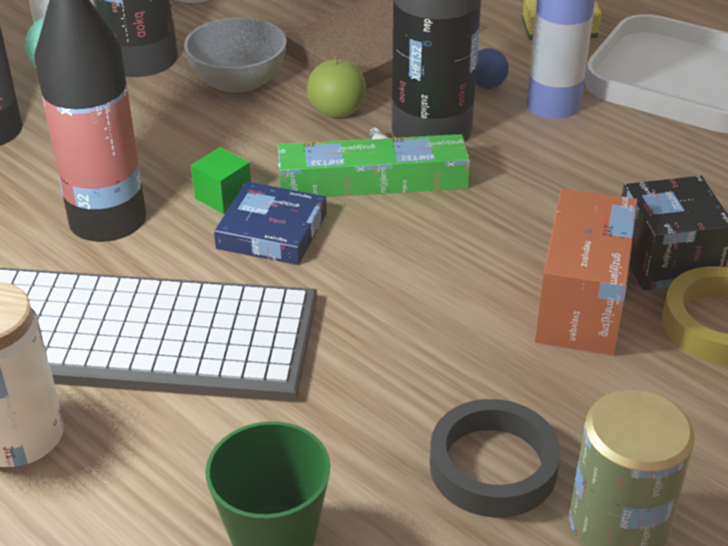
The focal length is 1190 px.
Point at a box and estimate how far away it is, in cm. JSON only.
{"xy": [675, 229], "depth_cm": 105.2}
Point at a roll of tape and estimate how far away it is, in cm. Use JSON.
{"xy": [487, 493], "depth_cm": 88.0}
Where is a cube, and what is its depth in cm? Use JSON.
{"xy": [219, 178], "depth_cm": 115.4}
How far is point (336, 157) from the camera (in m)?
1.187
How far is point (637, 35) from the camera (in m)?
1.440
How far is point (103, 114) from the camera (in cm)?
105.9
